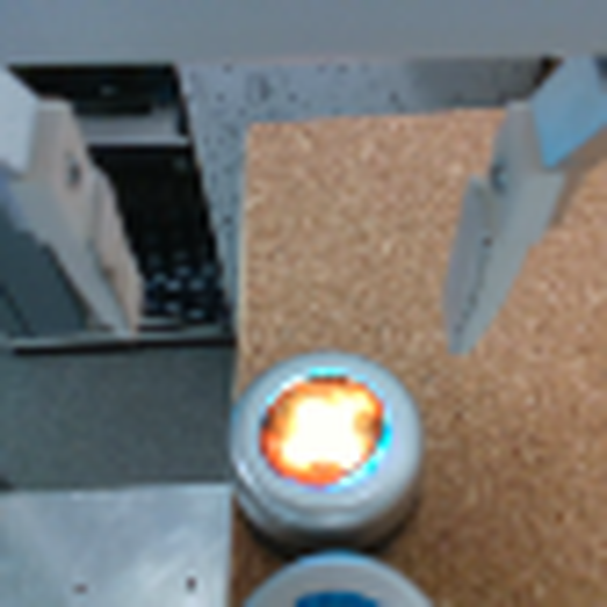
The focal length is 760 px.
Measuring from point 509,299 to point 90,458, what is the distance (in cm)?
153.6

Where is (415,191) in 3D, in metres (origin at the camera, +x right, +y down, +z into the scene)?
(0.052, -0.056, 0.375)

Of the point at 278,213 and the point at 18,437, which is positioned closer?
the point at 278,213

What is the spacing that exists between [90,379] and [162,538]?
47.10 inches

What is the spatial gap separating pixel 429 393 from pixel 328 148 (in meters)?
0.16

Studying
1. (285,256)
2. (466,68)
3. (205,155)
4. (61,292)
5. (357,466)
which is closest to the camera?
(357,466)

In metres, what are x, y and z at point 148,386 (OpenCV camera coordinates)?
(-0.389, 0.197, 1.821)

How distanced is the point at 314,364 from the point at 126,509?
526mm

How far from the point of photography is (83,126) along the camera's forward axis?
5.127ft

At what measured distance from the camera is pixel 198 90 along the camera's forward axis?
1.05m

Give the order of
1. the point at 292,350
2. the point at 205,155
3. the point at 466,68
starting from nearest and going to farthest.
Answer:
the point at 292,350, the point at 466,68, the point at 205,155

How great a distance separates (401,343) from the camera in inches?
12.59

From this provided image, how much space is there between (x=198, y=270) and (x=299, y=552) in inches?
64.35

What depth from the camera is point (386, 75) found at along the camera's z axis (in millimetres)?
1054

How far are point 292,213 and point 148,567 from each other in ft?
1.49

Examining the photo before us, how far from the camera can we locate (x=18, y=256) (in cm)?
161.5

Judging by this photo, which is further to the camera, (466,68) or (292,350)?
(466,68)

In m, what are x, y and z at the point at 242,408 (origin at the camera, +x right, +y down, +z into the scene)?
(-0.023, 0.036, 0.259)

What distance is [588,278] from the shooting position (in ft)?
1.10

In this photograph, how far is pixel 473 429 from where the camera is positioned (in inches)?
11.54

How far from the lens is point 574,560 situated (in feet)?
0.86

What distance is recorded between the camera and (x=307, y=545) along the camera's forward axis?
24.7cm

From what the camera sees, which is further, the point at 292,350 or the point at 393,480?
the point at 292,350
